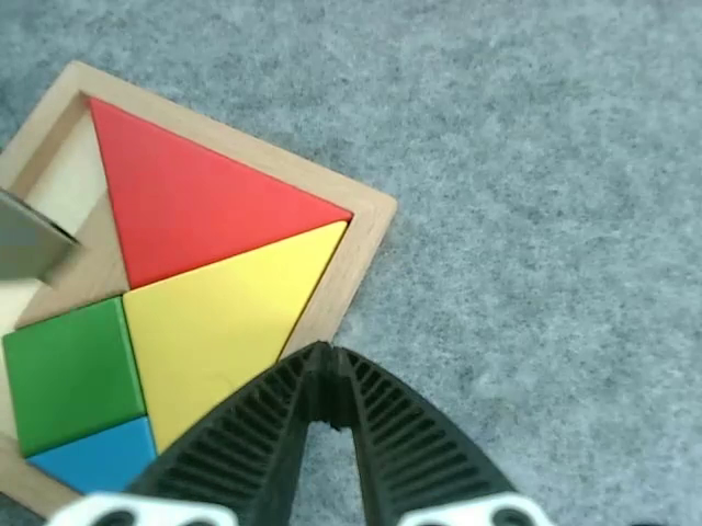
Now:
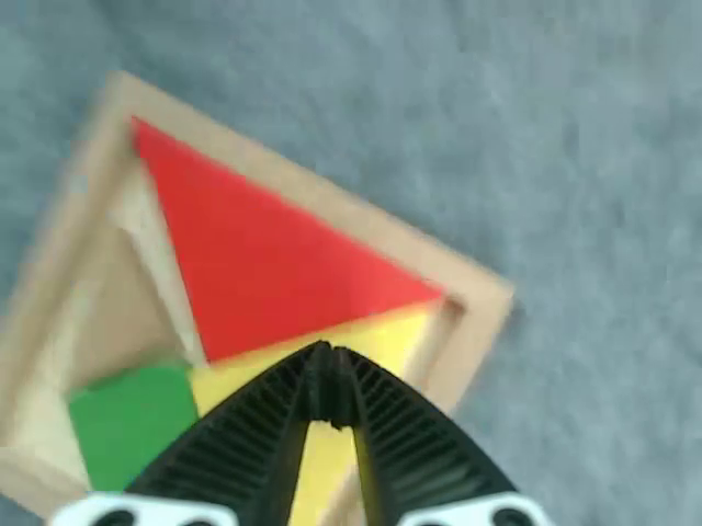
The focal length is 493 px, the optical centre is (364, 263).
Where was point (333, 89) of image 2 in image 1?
[203, 51]
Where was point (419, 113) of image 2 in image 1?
[273, 60]
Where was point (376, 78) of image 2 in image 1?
[237, 40]
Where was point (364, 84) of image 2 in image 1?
[227, 46]
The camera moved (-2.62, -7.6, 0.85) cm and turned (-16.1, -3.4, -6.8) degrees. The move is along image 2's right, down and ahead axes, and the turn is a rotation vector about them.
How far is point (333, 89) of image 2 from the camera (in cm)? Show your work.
In image 1: (203, 51)
Lens distortion: small
Corrected for the turn = (203, 51) rotated by (16.1, 3.4, 6.8) degrees = (247, -156)
Disparity in y = -156 - 89 = -245 px
Pixels from centre = -156 - 263 = -419 px
Depth = (focal length · move down - pixels from centre · move ahead) / disparity = (493 · (-7.6) - (-419) · 0.85) / (-245) = (-3746.8 - (-356.15)) / (-245) = -3390.65 / (-245) = 13.8 cm
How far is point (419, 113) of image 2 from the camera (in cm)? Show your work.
In image 1: (273, 60)
Lens distortion: small
Corrected for the turn = (273, 60) rotated by (16.1, 3.4, 6.8) degrees = (327, -136)
Disparity in y = -136 - 113 = -249 px
Pixels from centre = -136 - 263 = -399 px
Depth = (focal length · move down - pixels from centre · move ahead) / disparity = (493 · (-7.6) - (-399) · 0.85) / (-249) = (-3746.8 - (-339.15)) / (-249) = -3407.65 / (-249) = 13.7 cm
